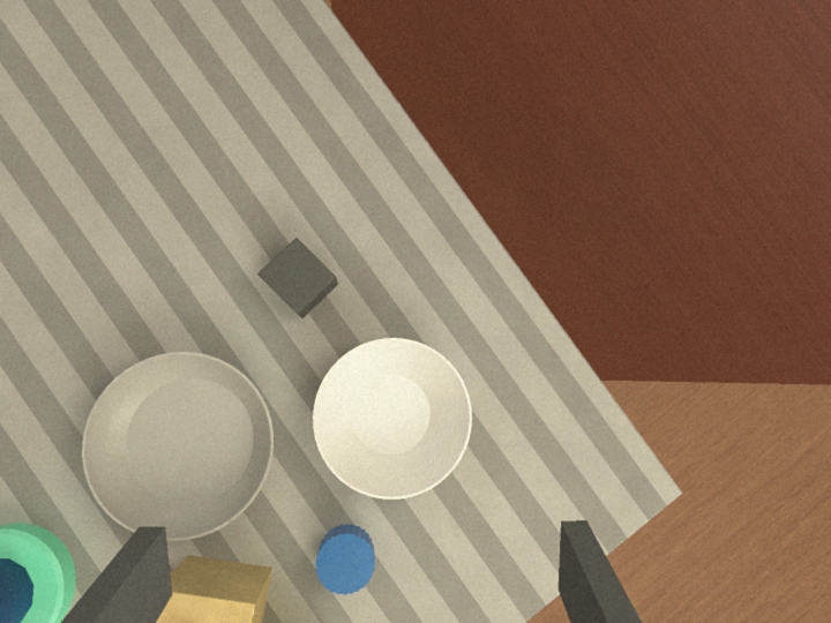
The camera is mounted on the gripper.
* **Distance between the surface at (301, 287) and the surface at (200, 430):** 5.4 in
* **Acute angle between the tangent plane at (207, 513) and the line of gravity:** 42 deg
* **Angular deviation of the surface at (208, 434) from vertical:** 90 deg
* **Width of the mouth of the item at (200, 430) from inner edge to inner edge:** 5.1 in
